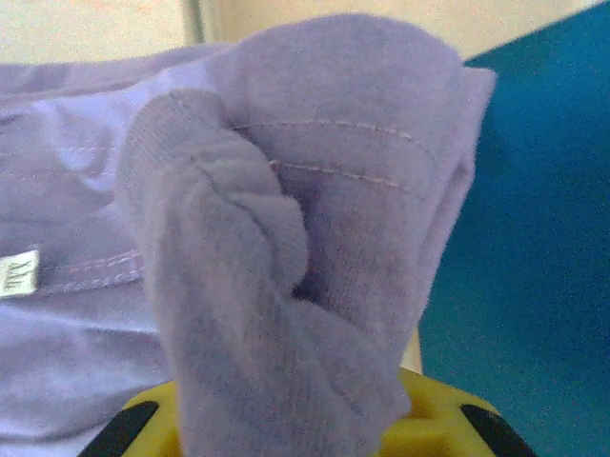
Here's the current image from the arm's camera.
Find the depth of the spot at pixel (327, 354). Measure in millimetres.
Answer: 61 mm
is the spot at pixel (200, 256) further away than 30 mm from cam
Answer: yep
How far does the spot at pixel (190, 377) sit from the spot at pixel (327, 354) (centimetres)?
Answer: 2 cm
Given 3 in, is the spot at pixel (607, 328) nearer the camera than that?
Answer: nope
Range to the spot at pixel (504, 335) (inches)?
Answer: 6 in
